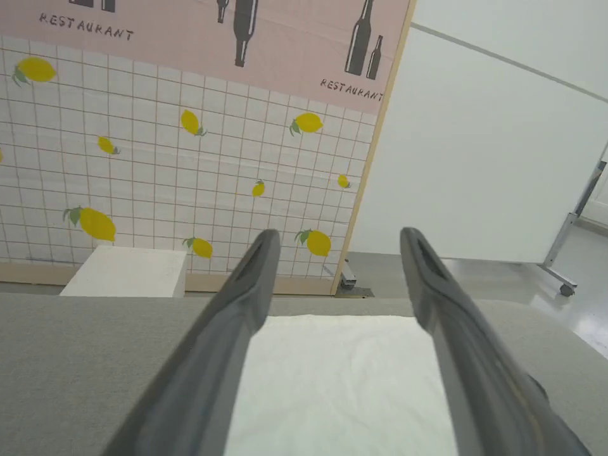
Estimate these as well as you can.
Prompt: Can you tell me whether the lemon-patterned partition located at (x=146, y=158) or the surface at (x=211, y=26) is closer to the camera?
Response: The surface at (x=211, y=26).

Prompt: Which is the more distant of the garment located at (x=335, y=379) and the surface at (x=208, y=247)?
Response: The surface at (x=208, y=247).

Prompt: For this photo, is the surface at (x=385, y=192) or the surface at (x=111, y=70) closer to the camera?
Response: The surface at (x=111, y=70).

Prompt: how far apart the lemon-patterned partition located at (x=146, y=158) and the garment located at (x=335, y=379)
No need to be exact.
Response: Approx. 0.70 m.

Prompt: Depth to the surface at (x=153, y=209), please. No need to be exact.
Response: Approx. 0.85 m.

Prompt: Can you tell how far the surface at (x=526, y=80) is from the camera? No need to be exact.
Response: Approx. 1.04 m.

